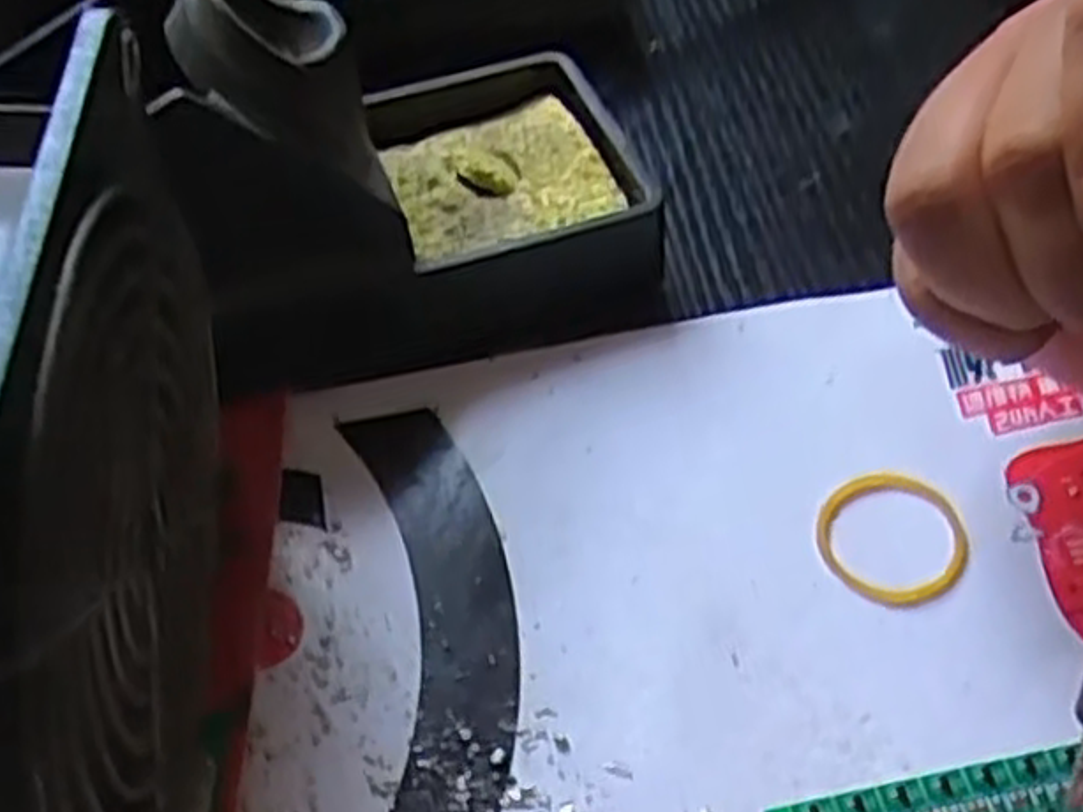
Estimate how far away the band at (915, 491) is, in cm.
25.7
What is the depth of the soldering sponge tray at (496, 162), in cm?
30.9
